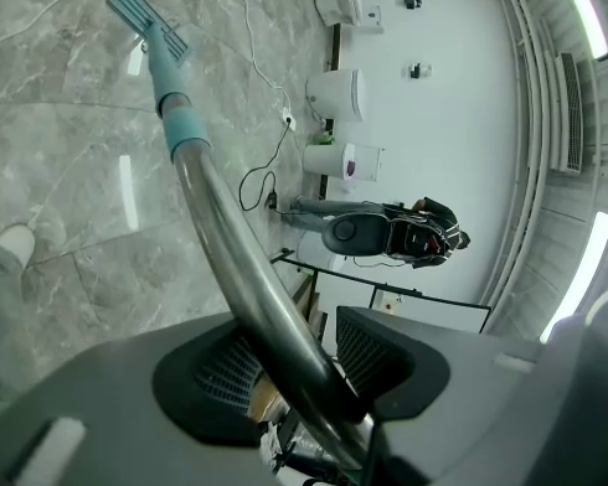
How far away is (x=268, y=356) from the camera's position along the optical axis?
0.084 m

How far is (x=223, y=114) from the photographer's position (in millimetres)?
693

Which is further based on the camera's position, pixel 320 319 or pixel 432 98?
pixel 320 319

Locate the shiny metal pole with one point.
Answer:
(230, 259)

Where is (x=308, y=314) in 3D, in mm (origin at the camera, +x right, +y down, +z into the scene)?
(63, 1043, 2680)

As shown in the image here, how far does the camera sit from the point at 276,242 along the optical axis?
5.033 ft

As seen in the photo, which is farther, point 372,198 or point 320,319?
point 320,319

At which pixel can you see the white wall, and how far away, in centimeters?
[453,92], 141.6 centimeters

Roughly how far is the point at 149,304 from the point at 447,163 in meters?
2.833

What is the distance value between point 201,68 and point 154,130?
1.098 ft

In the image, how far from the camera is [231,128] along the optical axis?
2.511 ft

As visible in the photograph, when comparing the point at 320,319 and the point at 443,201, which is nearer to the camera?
the point at 443,201

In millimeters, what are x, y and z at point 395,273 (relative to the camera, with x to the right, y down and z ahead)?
(1265, 442, 2476)

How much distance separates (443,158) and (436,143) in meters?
0.198

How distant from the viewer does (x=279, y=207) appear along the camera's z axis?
1449 mm

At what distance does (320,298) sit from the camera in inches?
118.32

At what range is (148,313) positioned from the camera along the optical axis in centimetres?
59.5

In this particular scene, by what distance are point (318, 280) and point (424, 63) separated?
329.7 cm

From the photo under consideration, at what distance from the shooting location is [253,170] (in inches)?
40.46
